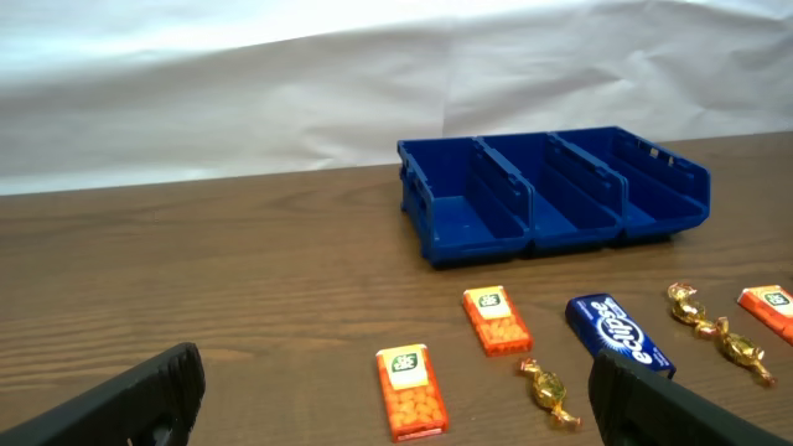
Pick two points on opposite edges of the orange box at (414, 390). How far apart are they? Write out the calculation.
Real span ≈ 3.6 cm
Endpoints: (384, 397), (437, 386)
Apparent span = √((437 - 384)² + (397 - 386)²) = 54 px
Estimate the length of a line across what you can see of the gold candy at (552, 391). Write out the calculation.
Real span ≈ 2.0 cm
Endpoints: (538, 402), (563, 385)
Apparent span = √((563 - 538)² + (402 - 385)²) = 30 px
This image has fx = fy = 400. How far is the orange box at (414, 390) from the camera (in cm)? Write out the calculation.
Distance = focal length · real span / apparent span = 400 · 3.6 / 54 = 26.7 cm
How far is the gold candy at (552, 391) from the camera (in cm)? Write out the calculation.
Distance = focal length · real span / apparent span = 400 · 2.0 / 30 = 26.7 cm
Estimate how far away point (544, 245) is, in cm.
39.2
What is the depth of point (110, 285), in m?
0.383
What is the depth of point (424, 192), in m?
0.382
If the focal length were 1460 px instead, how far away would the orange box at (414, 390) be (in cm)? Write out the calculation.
Distance = focal length · real span / apparent span = 1460 · 3.6 / 54 = 97.3 cm
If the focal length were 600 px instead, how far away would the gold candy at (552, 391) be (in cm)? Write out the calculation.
Distance = focal length · real span / apparent span = 600 · 2.0 / 30 = 40.0 cm
